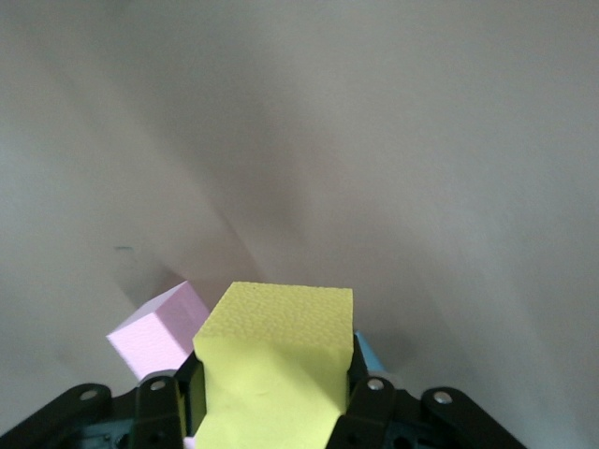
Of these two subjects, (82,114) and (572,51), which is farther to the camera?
(82,114)

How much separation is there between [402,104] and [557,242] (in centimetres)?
16.6

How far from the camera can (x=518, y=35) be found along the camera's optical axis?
248 millimetres

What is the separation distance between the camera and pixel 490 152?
0.274 meters

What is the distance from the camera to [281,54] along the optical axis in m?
0.278

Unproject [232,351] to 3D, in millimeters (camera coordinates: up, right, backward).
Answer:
(-44, -25, -129)

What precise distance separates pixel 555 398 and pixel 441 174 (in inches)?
9.38

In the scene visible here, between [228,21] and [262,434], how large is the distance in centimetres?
27.9

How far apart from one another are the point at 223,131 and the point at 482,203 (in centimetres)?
22.0

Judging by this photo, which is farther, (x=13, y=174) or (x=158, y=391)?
(x=13, y=174)

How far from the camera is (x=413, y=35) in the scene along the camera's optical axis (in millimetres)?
258

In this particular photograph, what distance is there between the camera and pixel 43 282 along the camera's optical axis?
1.296 ft

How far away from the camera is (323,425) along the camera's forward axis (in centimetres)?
13.1

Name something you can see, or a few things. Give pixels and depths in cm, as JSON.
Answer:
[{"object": "yellow block", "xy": [276, 359], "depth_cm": 12.7}]

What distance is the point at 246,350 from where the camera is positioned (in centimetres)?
12.8

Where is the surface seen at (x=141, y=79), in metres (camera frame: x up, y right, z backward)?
(0.125, -0.135, -0.303)

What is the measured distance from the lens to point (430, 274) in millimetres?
314
